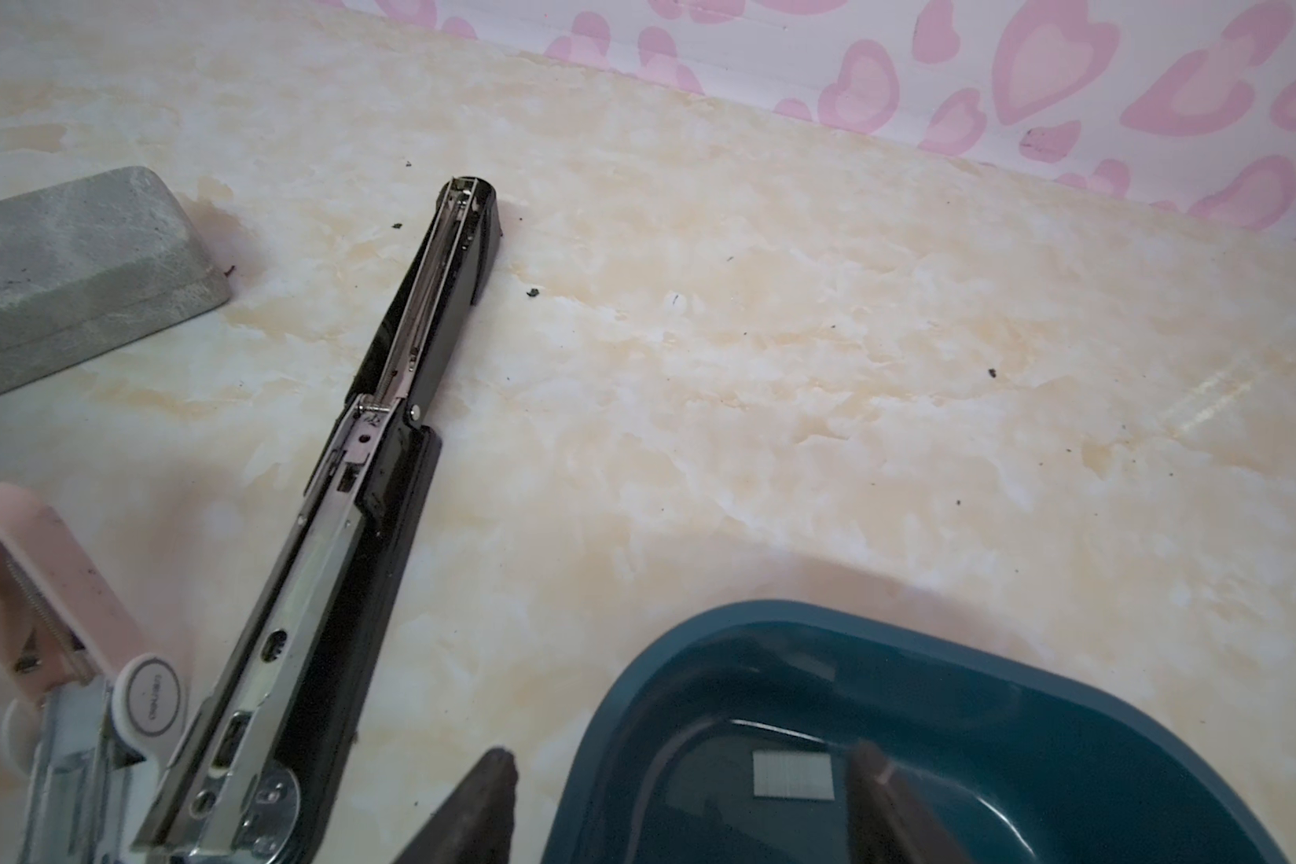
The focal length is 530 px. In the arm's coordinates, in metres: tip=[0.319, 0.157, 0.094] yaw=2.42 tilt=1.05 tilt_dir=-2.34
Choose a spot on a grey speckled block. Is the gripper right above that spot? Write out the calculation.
Grey speckled block: at (65, 270)
Spot straight below the gripper: (651, 802)
Error right in the image ≈ -0.236 m
Error up in the image ≈ 0.170 m
Image right, in the arm's axes = (cos(yaw), sin(yaw)) = (cos(2.42), sin(2.42)) = (-0.751, 0.661)
Image up, in the arm's axes = (-sin(yaw), cos(yaw)) = (-0.661, -0.751)
Move = error right · image right + error up · image up = -0.236 · (-0.751, 0.661) + 0.170 · (-0.661, -0.751) = (0.065, -0.284) m
New position = tip + move = (0.319, 0.157) + (0.065, -0.284) = (0.384, -0.127) m
Distance to move = √(0.065² + (-0.284)²) = 0.291 m
Lined up (within 0.02 m)? 0.291 ≥ 0.02, so no
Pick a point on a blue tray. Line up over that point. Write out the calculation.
Blue tray: at (1098, 820)
Spot straight below the gripper: (651, 802)
Error right in the image ≈ 0.124 m
Error up in the image ≈ -0.007 m
Image right, in the arm's axes = (cos(yaw), sin(yaw)) = (cos(2.42), sin(2.42)) = (-0.751, 0.661)
Image up, in the arm's axes = (-sin(yaw), cos(yaw)) = (-0.661, -0.751)
Move = error right · image right + error up · image up = 0.124 · (-0.751, 0.661) + (-0.007) · (-0.661, -0.751) = (-0.088, 0.087) m
New position = tip + move = (0.319, 0.157) + (-0.088, 0.087) = (0.231, 0.244) m
Distance to move = √((-0.088)² + 0.087²) = 0.124 m
Already lined up (within 0.02 m)? 0.124 ≥ 0.02, so no
